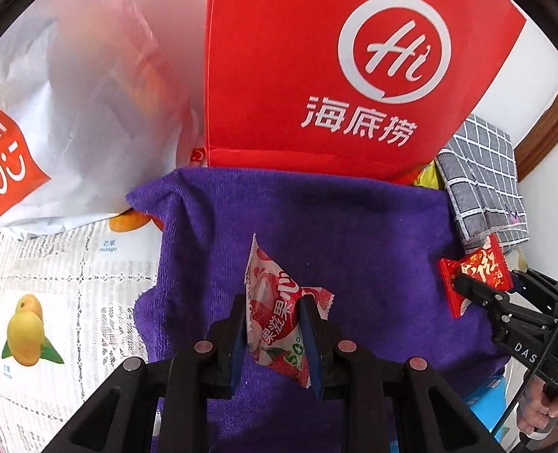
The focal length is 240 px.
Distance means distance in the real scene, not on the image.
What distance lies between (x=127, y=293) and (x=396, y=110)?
240 mm

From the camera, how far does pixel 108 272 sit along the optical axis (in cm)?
14.7

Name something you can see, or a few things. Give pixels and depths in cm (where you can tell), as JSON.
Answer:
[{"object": "purple towel", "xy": [355, 244], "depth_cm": 20.2}, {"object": "white Miniso bag", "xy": [65, 107]}, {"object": "pink-and-white strawberry snack packet", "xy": [278, 312], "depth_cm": 10.8}, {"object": "red paper bag", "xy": [317, 68], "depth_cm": 11.8}, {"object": "fruit-print tablecloth", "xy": [46, 302]}]

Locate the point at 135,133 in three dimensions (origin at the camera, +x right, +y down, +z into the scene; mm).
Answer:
(-93, -62, 127)

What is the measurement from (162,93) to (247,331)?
0.531 ft

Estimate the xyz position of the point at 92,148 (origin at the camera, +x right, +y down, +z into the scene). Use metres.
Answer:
(-0.109, -0.048, 0.103)

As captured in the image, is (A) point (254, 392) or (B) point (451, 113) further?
(B) point (451, 113)

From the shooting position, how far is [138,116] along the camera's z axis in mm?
122

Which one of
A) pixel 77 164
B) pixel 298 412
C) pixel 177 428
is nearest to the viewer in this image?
pixel 177 428

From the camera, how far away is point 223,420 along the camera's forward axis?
0.357ft

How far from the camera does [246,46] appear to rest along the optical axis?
100mm

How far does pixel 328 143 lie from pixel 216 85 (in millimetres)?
95

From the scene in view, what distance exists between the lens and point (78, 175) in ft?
0.351

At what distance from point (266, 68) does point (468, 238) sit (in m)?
0.251

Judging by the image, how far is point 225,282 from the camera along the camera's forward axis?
164 millimetres

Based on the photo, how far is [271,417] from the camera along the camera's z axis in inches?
4.65

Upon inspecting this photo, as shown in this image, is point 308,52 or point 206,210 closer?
point 308,52

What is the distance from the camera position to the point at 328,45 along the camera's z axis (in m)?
0.103
